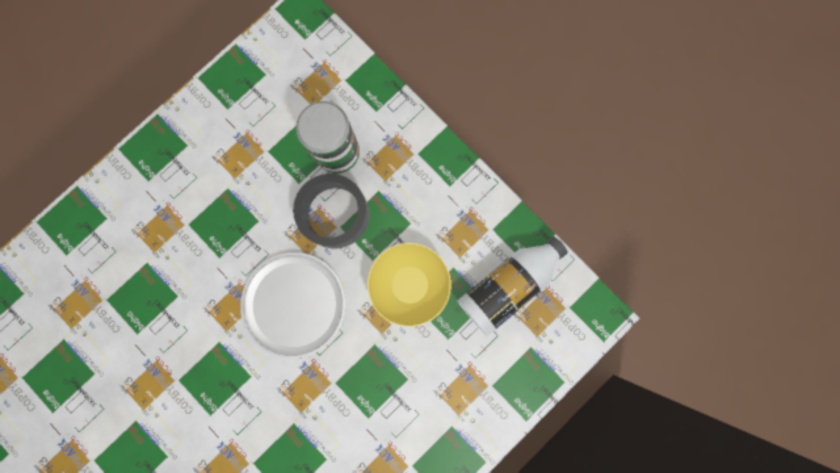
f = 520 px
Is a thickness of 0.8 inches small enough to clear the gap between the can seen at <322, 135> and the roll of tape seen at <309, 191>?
no

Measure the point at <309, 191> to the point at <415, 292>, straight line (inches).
8.0

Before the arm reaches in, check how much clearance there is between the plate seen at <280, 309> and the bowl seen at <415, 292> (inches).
1.8

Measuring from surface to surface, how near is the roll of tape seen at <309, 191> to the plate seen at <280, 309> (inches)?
0.7

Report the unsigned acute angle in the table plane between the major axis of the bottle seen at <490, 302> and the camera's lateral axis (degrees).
39

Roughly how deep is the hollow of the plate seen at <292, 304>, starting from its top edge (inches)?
0.3

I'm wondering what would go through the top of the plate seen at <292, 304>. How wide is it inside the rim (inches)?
5.5

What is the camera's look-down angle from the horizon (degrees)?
84

